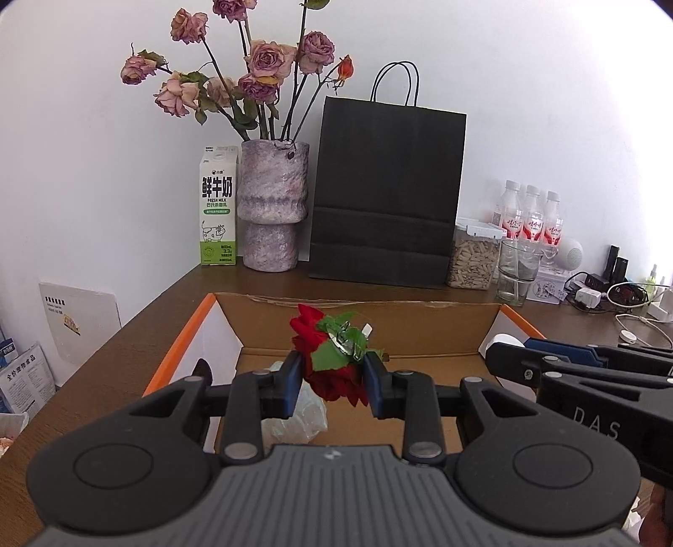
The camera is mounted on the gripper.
the depth at the spot at (479, 49), in centimetres? Digits only.
50.0
Compute the depth of the spot at (248, 122) in camera coordinates. (Unit: centimetres) Digits only.
48.5
Please tell me the depth of the spot at (414, 268) as seen from the camera. (Unit: centimetres) Digits only.
56.3
How far does the spot at (414, 43) sit from the spot at (248, 122), in centimetres? Digits only.
39.3
